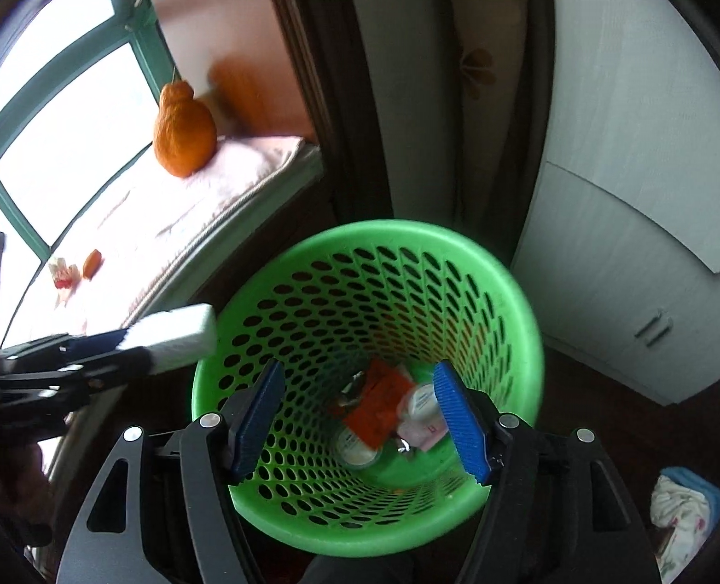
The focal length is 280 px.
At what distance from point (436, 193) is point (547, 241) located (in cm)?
24.9

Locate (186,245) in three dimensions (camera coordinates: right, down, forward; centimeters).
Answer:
(-16.1, -4.3, 22.6)

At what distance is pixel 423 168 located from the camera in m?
0.461

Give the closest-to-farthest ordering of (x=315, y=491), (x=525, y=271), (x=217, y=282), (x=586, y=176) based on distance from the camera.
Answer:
(x=315, y=491), (x=217, y=282), (x=586, y=176), (x=525, y=271)

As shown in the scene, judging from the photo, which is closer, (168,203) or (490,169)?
(168,203)

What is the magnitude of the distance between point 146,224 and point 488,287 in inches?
15.51

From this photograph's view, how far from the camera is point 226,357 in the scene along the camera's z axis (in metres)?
0.249

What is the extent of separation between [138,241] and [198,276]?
0.444ft

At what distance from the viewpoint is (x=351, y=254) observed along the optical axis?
28.1 centimetres

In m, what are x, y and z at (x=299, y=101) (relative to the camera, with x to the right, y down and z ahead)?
(-0.061, -0.191, 0.234)

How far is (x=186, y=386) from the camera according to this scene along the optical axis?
0.258m

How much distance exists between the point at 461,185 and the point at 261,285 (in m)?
0.512

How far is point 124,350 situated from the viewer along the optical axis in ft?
0.361

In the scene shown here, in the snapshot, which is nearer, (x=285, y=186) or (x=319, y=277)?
(x=285, y=186)

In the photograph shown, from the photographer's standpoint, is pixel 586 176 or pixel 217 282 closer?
pixel 217 282

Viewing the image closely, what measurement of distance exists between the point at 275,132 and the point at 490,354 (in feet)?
1.106

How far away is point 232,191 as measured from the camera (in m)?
0.253

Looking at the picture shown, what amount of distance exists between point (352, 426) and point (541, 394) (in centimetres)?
25.4

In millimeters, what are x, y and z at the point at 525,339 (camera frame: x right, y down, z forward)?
(100, 29, 149)

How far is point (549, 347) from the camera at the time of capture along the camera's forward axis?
627 millimetres

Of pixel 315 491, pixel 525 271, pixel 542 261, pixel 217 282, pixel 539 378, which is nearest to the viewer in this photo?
pixel 539 378

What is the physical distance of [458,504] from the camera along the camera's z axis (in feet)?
0.350

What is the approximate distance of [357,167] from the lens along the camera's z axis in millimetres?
320
